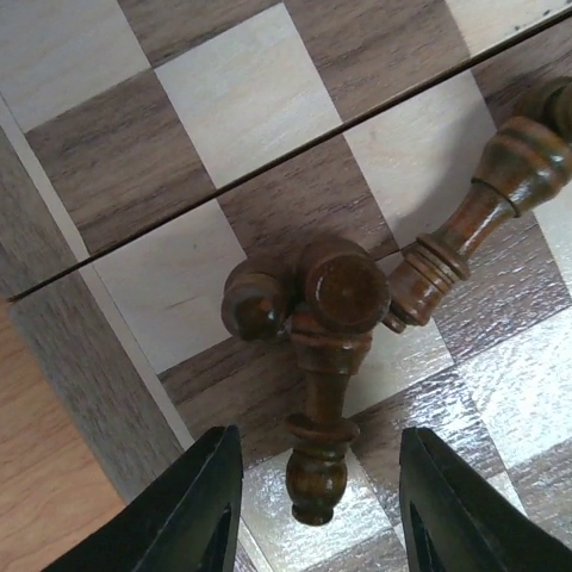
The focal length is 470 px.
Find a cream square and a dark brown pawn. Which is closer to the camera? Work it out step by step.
Cream square: pixel (247, 92), depth ≈ 9.8 cm
Dark brown pawn: pixel (257, 298), depth ≈ 7.8 cm
Compare the depths: 7.8 < 9.8
Answer: dark brown pawn
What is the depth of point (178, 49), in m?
0.097
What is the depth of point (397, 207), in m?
0.102
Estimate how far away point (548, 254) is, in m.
0.105
